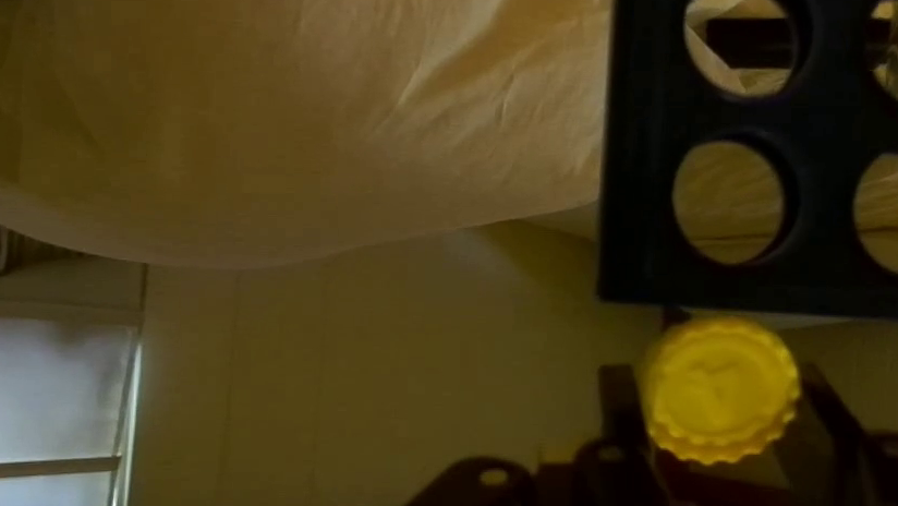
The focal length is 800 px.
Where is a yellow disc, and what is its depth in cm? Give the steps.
Pixel: (721, 384)
Edge pixels: (642, 390), (799, 390)
Span in pixels = 799 - 642 = 157 px
Real span ~ 3.0 cm
Distance from the camera = focal length * real span / span in pixels = 800 * 3.0 / 157 = 15.3 cm
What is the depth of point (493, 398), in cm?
165.4
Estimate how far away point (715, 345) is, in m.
0.150
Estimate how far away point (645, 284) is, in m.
0.149
